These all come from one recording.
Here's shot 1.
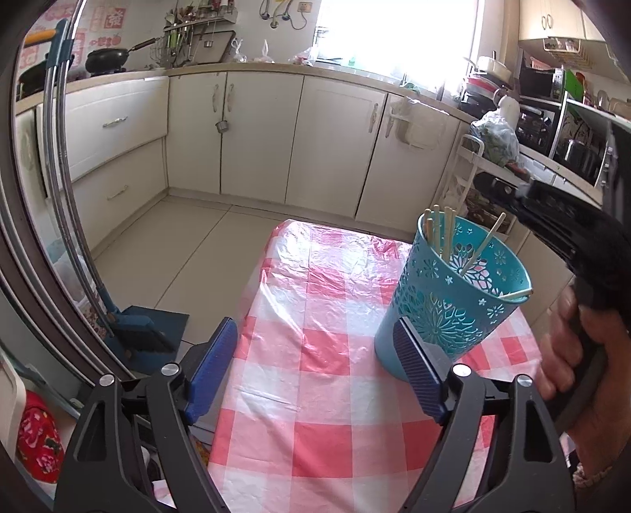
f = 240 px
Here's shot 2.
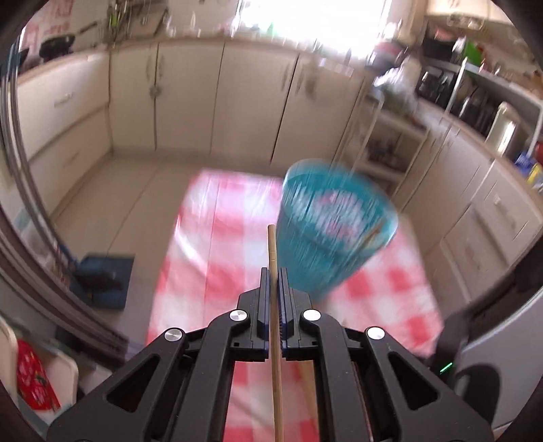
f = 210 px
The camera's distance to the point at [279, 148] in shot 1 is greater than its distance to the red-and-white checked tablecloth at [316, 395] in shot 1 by eighty-five centimetres.
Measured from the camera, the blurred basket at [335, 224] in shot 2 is twenty-nine centimetres away.
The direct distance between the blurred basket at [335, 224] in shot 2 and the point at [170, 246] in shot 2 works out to twenty-five centimetres.
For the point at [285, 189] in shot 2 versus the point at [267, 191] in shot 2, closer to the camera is the point at [285, 189] in shot 2.
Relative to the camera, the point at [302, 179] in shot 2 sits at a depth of twenty-six centimetres.
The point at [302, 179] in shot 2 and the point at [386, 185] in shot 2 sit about one hundred thirteen centimetres from each other.
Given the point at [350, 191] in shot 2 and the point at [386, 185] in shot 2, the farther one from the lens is the point at [386, 185] in shot 2.
